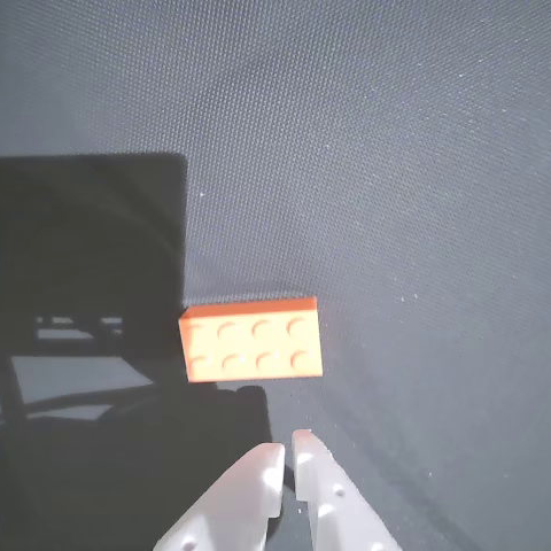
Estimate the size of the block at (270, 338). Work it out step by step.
Physical size ≈ 2.9 cm
Edge pixels: (182, 344), (319, 336)
Apparent size = √((319 − 182)² + (344 − 336)²) = 137 px
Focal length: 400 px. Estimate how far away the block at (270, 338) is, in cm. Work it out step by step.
Distance from the camera = focal length × physical size ÷ apparent size = 400 × 2.9 ÷ 137 = 8.5 cm
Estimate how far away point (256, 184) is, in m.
0.088
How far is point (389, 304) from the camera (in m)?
0.089
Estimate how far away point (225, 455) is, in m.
0.102
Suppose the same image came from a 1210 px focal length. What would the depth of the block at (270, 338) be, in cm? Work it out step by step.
Distance from the camera = focal length × physical size ÷ apparent size = 1210 × 2.9 ÷ 137 = 25.6 cm
